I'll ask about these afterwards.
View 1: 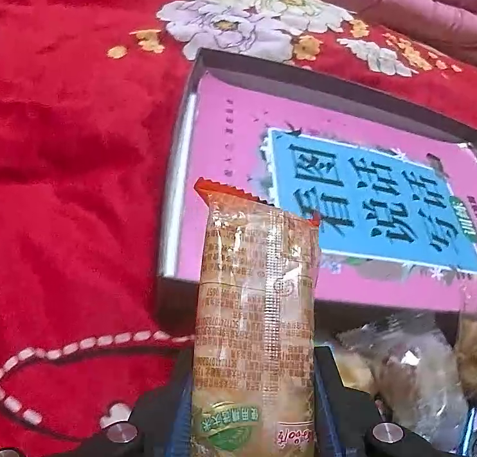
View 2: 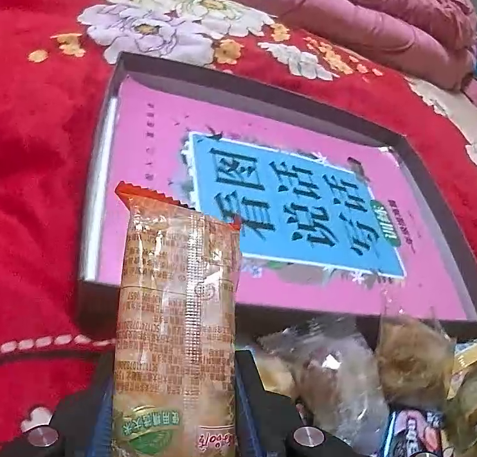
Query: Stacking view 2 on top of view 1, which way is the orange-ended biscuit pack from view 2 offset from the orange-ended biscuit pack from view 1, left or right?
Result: left
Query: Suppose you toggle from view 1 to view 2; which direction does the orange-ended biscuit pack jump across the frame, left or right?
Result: left
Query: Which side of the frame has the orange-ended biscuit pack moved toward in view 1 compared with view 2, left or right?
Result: right
